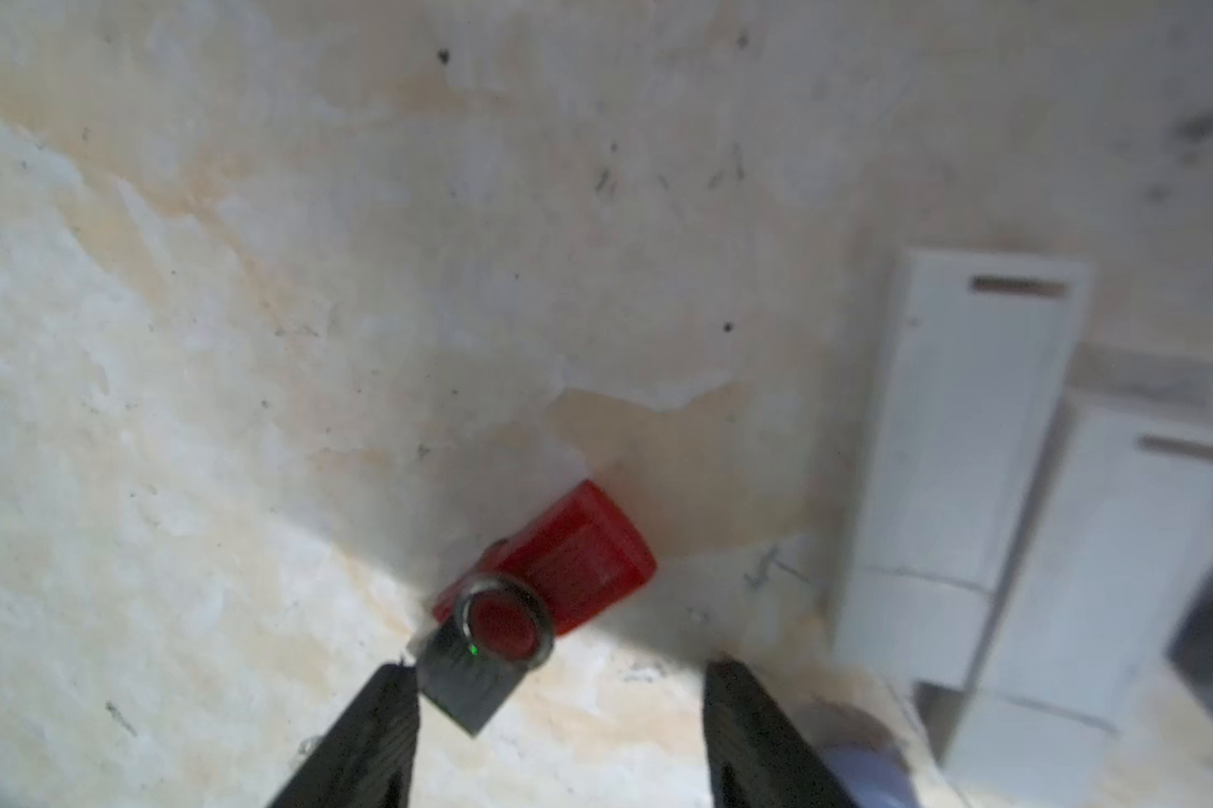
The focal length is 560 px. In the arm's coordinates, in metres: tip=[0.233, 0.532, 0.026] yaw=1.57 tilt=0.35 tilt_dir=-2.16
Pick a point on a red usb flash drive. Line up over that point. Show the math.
Red usb flash drive: at (553, 572)
Where the gripper would land: (554, 657)
Offset right in the picture ≈ 0.001 m
Offset up in the picture ≈ 0.020 m
Picture right, in the arm's axes = (cos(yaw), sin(yaw)) = (cos(1.57), sin(1.57)) = (0.001, 1.000)
Picture up, in the arm's axes = (-sin(yaw), cos(yaw)) = (-1.000, 0.001)
Move = offset right * picture right + offset up * picture up = 0.001 * (0.001, 1.000) + 0.020 * (-1.000, 0.001) = (-0.020, 0.001) m
New position = tip + move = (0.233, 0.532) + (-0.020, 0.001) = (0.213, 0.533) m
Distance to move = sqrt((-0.020)^2 + 0.001^2) = 0.02002 m
Lined up to begin with (within 0.02 m)? 0.02002 >= 0.02, so no
